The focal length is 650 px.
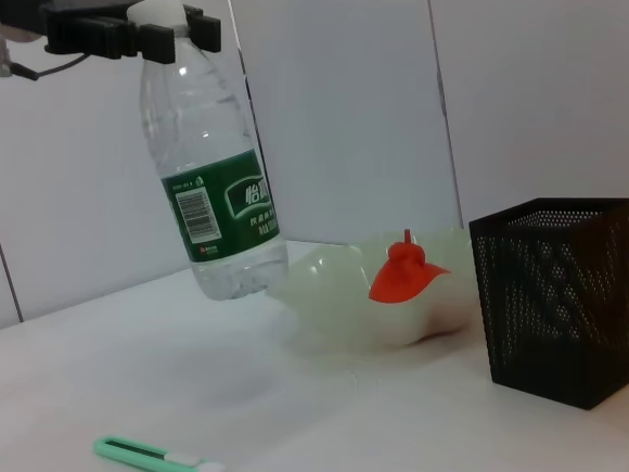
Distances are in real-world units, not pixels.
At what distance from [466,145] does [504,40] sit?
0.388 ft

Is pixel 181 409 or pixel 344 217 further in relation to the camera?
pixel 344 217

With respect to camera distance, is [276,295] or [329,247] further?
[329,247]

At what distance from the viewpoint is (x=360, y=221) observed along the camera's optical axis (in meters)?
0.900

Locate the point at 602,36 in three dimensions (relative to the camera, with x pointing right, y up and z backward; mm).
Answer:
(244, 169, -560)

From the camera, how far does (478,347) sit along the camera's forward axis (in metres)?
0.497

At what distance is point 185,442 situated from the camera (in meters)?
0.438

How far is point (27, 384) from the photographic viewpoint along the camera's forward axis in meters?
0.612

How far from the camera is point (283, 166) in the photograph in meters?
1.015

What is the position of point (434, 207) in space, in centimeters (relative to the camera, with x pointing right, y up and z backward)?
(14.2, 3.3, -77.6)

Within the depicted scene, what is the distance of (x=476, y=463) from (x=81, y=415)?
1.037 ft

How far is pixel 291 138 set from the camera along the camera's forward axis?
3.209ft

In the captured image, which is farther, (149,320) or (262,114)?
(262,114)

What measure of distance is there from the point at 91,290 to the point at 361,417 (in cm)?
59.5

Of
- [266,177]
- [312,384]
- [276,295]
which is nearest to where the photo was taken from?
[312,384]

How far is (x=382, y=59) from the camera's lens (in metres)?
0.779

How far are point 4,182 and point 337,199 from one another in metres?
0.434

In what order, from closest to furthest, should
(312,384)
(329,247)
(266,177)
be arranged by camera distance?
(312,384) < (329,247) < (266,177)

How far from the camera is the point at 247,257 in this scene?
16.69 inches

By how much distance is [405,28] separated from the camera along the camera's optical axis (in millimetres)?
737

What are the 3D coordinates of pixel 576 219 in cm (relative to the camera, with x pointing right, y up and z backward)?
(17.0, 1.1, -42.9)

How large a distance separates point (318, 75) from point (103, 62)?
29.4 centimetres

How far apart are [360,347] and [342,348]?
0.63 inches
